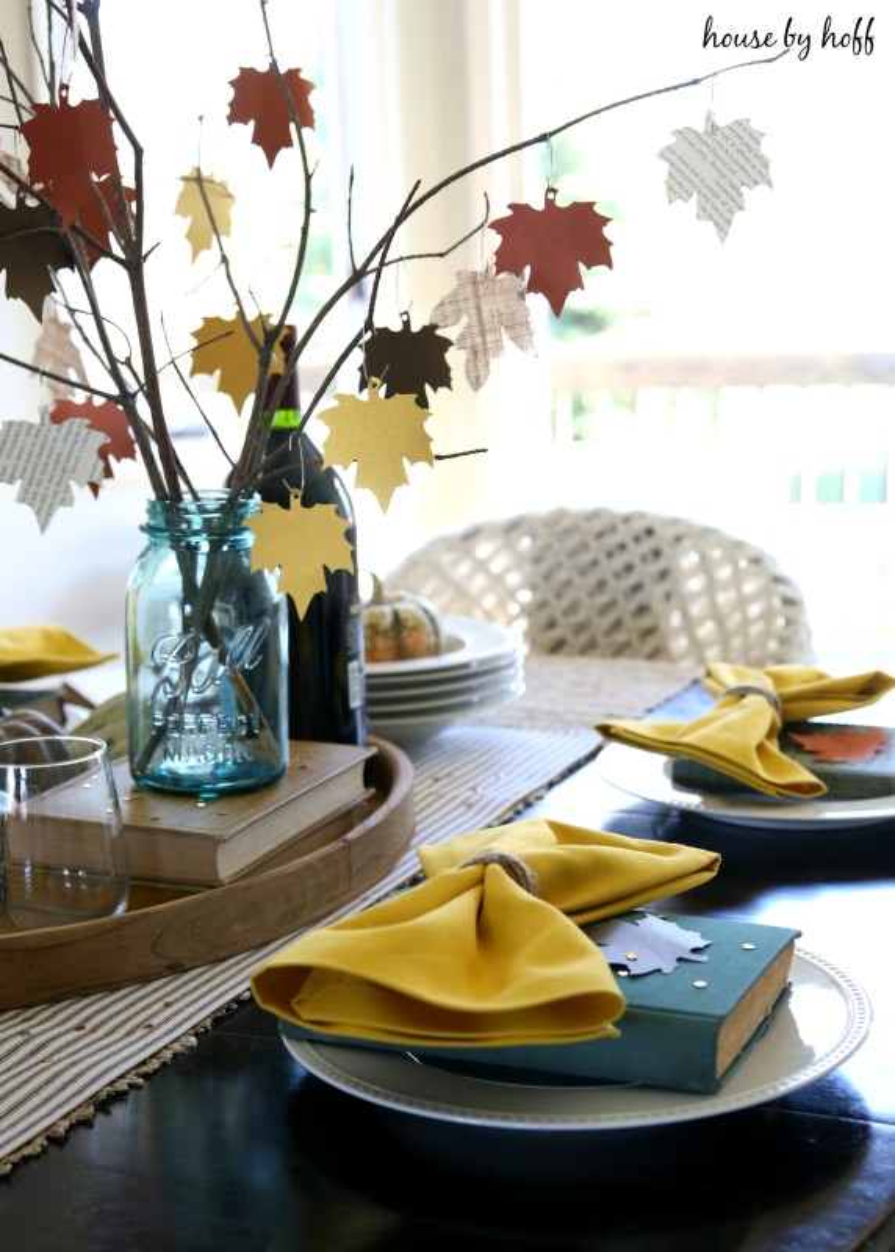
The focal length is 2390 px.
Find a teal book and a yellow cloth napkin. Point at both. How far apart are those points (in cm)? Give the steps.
Teal book: pixel (661, 1007), depth ≈ 107.4 cm
Yellow cloth napkin: pixel (481, 942), depth ≈ 112.0 cm
Difference in the image plane ≈ 8.4 cm
Depth difference = 112.0 − 107.4 = 4.6 cm
Total distance = √(difference in the image plane² + depth difference²) = √(8.4² + 4.6²) = 9.6 cm
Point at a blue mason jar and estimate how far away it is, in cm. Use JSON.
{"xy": [204, 653], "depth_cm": 137.7}
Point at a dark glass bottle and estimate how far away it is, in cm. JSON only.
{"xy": [327, 611], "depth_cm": 162.2}
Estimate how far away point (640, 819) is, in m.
1.571
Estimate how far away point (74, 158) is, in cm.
125.0
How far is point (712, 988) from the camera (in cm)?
109.1
